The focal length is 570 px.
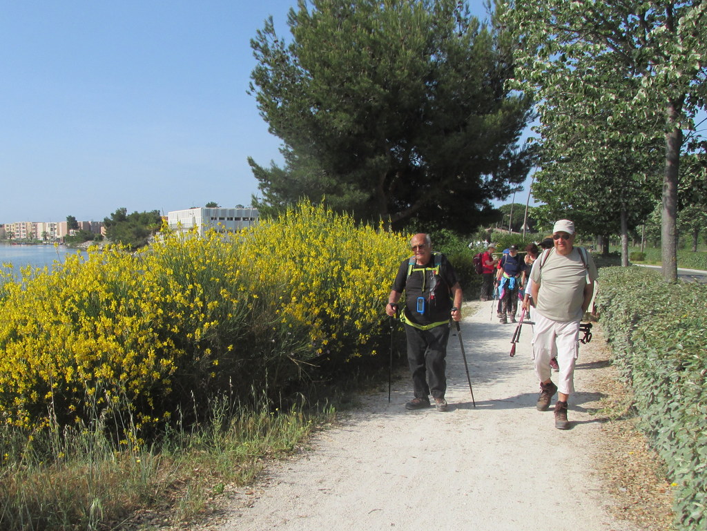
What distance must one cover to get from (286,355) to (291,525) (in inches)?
89.8

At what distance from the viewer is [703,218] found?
128ft

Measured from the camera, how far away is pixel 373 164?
59.0 feet

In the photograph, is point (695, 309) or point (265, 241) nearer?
point (695, 309)

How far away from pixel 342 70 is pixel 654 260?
44078 millimetres

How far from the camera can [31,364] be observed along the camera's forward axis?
422cm

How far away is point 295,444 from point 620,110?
730 centimetres

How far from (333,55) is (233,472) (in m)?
14.8

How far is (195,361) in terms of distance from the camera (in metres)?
4.87

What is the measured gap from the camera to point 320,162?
18.3 m

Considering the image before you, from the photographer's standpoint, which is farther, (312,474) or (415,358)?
(415,358)

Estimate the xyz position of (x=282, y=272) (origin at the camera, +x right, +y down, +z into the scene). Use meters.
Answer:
(-0.73, 0.07, 5.91)

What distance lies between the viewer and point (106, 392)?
418 cm

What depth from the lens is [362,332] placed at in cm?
657

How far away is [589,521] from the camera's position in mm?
3346

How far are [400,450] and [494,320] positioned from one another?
8.11m

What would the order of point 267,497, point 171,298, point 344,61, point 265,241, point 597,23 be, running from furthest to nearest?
point 344,61, point 597,23, point 265,241, point 171,298, point 267,497

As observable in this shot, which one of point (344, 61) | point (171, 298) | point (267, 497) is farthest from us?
point (344, 61)

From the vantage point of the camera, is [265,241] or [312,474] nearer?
[312,474]

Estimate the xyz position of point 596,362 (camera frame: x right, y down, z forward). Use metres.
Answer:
(3.29, 1.32, 7.75)

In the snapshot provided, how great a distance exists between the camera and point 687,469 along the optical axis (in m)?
2.89

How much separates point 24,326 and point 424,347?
352 cm

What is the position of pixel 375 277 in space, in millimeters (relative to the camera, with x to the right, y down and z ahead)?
(266, 152, 6988)
